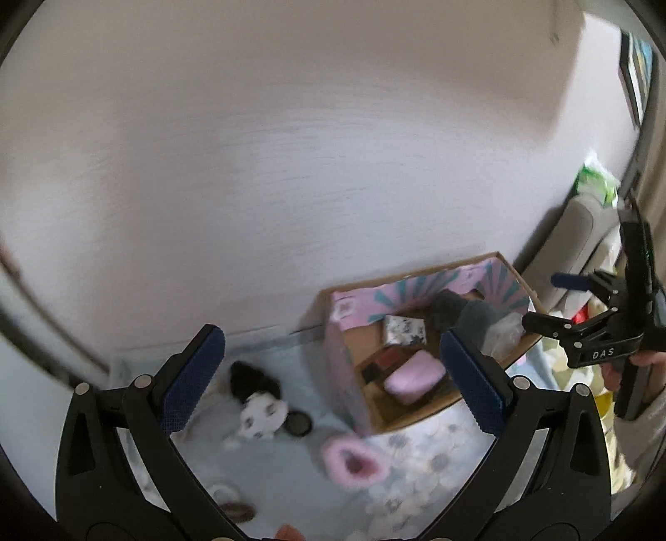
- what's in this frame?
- A wrist-camera style view of a tabletop by a pale wall, with an open cardboard box of small items, some soft items beside it, and black gripper jaws in the foreground.
- Pixel (x=244, y=354) — depth? Answer in a sentence.
- In camera coordinates, pixel (x=244, y=354) has a depth of 29.5 centimetres.
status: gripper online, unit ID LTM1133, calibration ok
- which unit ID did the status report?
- LTM1133
- Is pixel (x=172, y=217) farther from the camera than pixel (x=388, y=363), or is it the other way around? Answer in a sentence.
- Comparing pixel (x=172, y=217) with pixel (x=388, y=363), the object at greater depth is pixel (x=388, y=363).
- Let me know whether pixel (x=301, y=94) is farther from the camera than 9 centimetres.
- Yes.
- Find the depth of the panda toy at (x=260, y=412). Answer in a sentence.
- From where the picture was taken, the panda toy at (x=260, y=412) is about 21.6 centimetres away.
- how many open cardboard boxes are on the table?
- just one
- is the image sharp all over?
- No, it's a bit soft and hazy, especially on the tabletop items.
